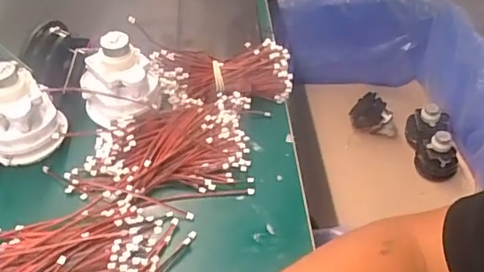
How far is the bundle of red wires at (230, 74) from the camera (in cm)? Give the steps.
Edges: (155, 70), (291, 68)
Actual size: about 13.2 cm
Apparent size = sqrt((291 - 155)^2 + (70 - 68)^2) = 136 px
Focal length: about 510 px
Distance = focal length * actual size / apparent size = 510 * 13.2 / 136 = 49.5 cm
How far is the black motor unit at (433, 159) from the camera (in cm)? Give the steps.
Edges: (438, 130), (438, 182)
Actual size: about 8.8 cm
Apparent size = 182 - 130 = 52 px
Distance = focal length * actual size / apparent size = 510 * 8.8 / 52 = 86.3 cm
